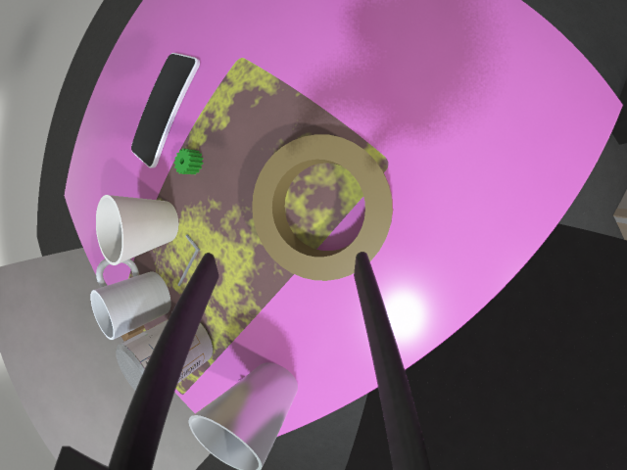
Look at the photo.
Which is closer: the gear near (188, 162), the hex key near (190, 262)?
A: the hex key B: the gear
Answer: B
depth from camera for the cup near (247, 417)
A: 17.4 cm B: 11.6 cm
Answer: A
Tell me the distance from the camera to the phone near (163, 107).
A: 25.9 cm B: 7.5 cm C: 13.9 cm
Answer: A
